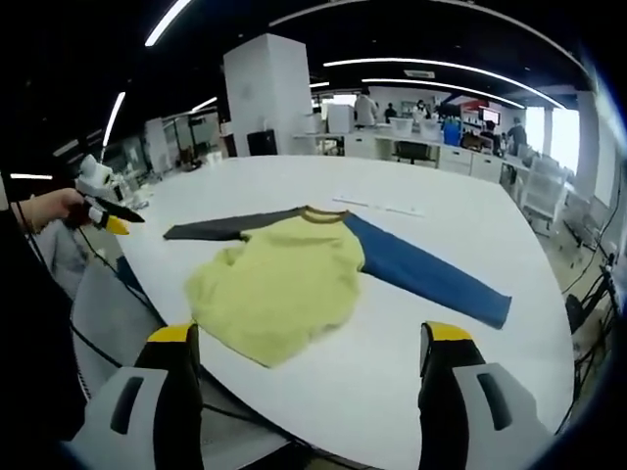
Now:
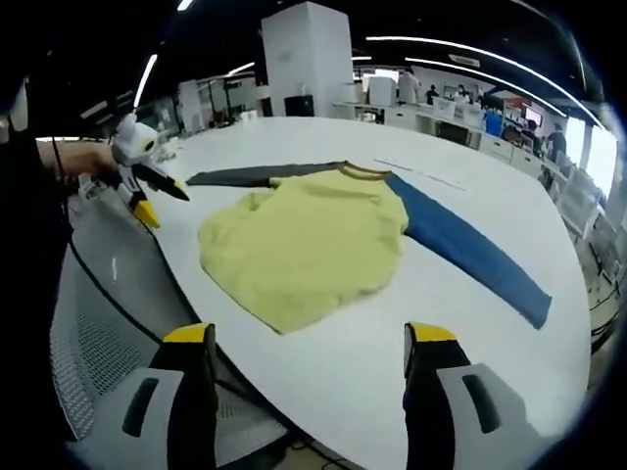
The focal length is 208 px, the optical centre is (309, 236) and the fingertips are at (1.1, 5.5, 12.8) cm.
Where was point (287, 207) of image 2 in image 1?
[259, 259]
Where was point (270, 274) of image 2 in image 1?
[253, 321]
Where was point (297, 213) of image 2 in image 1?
[268, 265]
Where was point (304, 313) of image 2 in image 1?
[285, 349]
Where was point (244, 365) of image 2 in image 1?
[243, 394]
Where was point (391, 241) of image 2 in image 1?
[350, 280]
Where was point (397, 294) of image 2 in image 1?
[359, 325]
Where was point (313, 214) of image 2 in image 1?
[281, 264]
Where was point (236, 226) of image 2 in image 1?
[218, 281]
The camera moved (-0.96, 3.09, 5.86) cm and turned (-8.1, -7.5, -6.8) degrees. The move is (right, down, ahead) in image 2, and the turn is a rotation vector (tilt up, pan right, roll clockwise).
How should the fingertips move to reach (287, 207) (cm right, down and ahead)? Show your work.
Same point in image 1: (259, 259)
Lens distortion: too large to triangulate
Estimated depth ≈ 36.3 cm
Right of the camera = (x - centre x) × depth / focal length = (287 - 309) × 36.3 / 208 = -3.8 cm
Down from the camera = (y - centre y) × depth / focal length = (207 - 236) × 36.3 / 208 = -5.1 cm
Offset = (right, down, depth) - fingertips = (-3.8, -5.1, 36.3) - (1.1, 5.5, 12.8) = (-4.9, -10.6, 23.5) cm
Between the fingers? no
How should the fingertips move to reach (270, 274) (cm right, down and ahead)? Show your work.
Same point in image 1: (253, 321)
Lens distortion: small
Corrected for the turn = (253, 321) rotated by (8.1, 7.5, 6.8) degrees = (276, 282)
Shift in y = 282 - 274 = 8 px, too small to triangulate
Estimated depth ≈ 26.3 cm
Right of the camera ≈ -5.0 cm
Down from the camera ≈ 5.0 cm
Offset = (right, down, depth) - fingertips = (-5.0, 5.0, 26.3) - (1.1, 5.5, 12.8) = (-6.1, -0.5, 13.5) cm
Between the fingers? no
